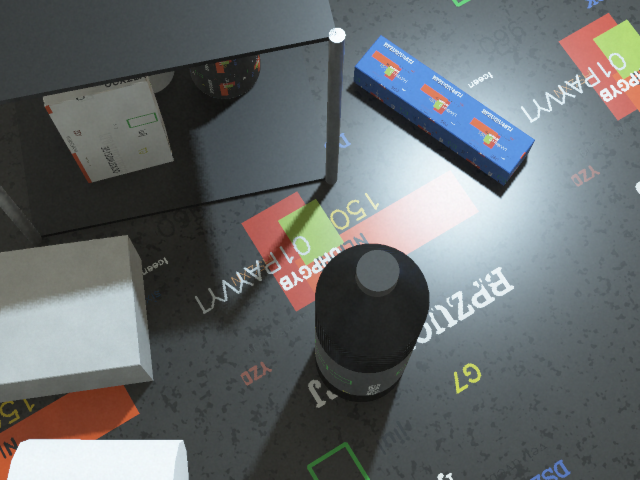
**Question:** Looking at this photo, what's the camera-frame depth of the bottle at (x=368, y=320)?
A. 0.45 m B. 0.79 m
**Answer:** B

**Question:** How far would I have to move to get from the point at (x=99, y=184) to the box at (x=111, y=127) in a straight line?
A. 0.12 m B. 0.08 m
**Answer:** A

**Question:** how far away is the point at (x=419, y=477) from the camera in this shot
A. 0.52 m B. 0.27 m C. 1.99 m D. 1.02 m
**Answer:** D

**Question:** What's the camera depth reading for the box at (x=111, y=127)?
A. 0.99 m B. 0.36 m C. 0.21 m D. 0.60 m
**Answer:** A

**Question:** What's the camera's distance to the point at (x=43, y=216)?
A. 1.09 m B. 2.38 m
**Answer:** A

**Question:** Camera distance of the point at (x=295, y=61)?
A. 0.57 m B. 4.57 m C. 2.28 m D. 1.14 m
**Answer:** D

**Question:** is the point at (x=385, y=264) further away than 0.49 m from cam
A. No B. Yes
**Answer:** B

